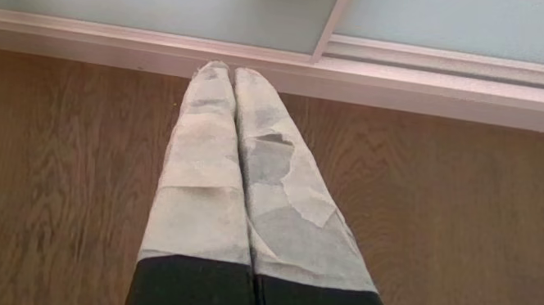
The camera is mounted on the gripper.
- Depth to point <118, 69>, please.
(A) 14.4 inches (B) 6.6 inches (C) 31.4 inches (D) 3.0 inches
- C
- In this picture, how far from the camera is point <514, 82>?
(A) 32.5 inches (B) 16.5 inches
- A
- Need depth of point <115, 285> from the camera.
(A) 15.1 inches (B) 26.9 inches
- B
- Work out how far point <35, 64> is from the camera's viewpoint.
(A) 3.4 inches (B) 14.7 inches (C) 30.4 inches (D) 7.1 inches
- C
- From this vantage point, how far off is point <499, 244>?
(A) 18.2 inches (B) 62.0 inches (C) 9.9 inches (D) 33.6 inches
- D
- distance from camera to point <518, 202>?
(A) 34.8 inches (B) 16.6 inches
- A
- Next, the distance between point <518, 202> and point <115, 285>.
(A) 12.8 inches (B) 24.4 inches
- B
